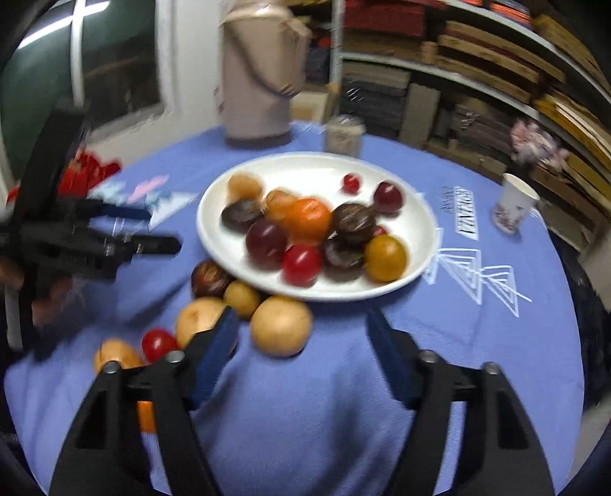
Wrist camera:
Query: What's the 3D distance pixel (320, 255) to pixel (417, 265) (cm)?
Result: about 8.4 centimetres
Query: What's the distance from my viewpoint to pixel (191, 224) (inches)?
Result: about 10.3 inches
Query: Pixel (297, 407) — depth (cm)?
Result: about 12.9 centimetres
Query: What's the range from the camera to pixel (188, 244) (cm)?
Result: about 23.8 centimetres
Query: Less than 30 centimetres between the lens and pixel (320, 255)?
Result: yes
